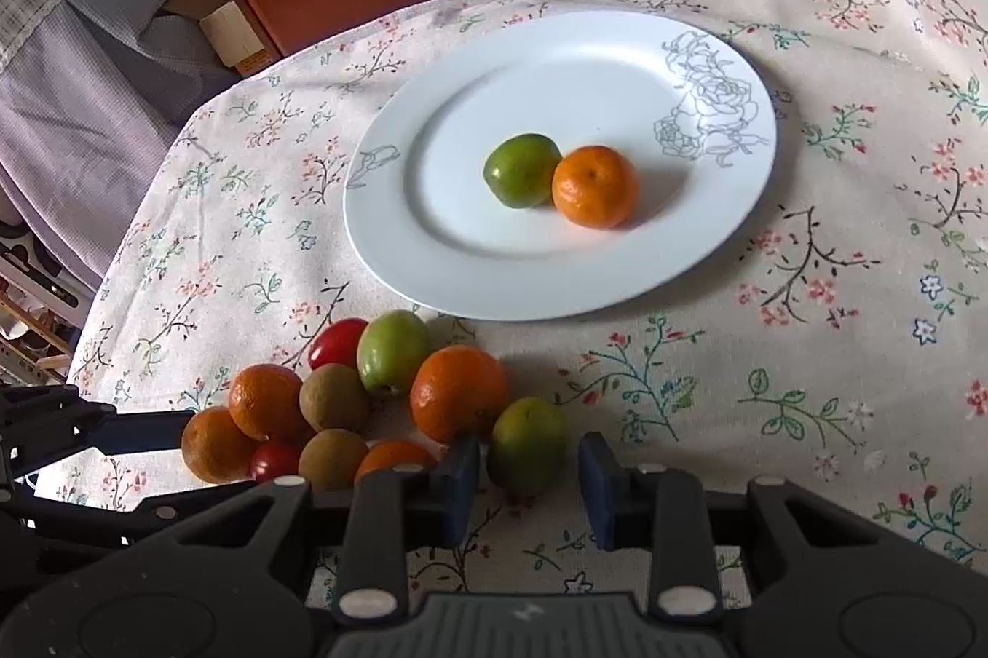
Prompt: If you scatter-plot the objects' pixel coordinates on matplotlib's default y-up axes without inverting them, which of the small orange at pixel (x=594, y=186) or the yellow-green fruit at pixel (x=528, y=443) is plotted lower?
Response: the small orange

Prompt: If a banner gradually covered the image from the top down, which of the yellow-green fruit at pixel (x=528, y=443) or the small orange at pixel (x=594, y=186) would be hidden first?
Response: the small orange

